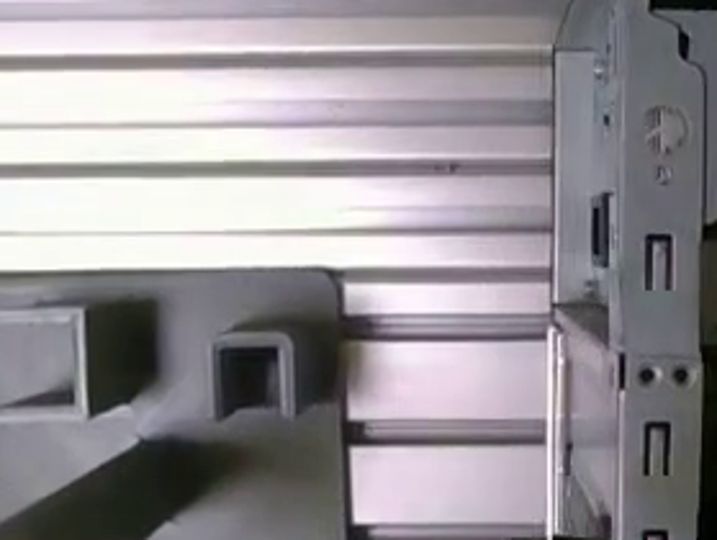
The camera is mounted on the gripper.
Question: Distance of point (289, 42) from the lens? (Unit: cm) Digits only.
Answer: 37.8

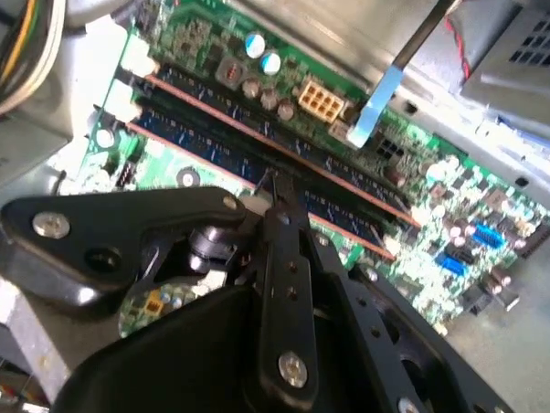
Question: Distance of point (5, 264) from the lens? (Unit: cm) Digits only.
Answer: 6.3

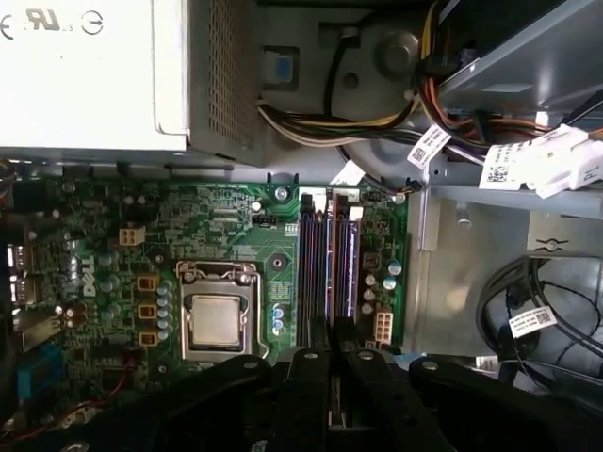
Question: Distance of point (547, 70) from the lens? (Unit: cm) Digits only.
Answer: 13.7

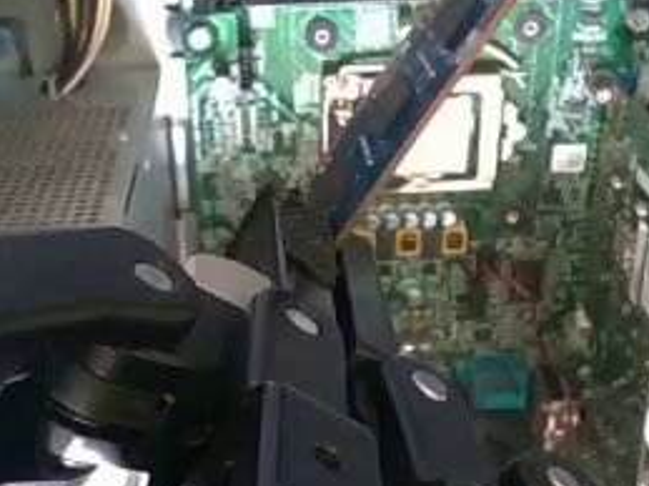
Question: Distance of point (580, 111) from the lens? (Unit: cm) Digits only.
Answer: 38.0

